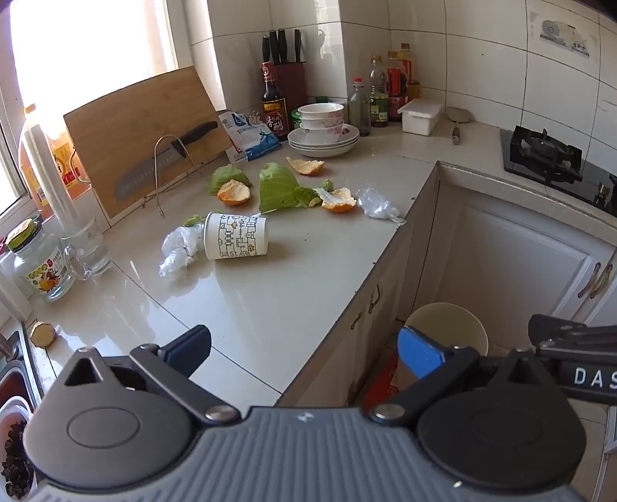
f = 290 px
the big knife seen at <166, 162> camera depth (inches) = 21.6
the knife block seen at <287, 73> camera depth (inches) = 29.3
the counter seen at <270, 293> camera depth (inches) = 14.4
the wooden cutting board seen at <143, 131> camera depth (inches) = 20.0
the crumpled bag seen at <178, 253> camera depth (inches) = 15.6
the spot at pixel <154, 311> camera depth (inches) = 14.0
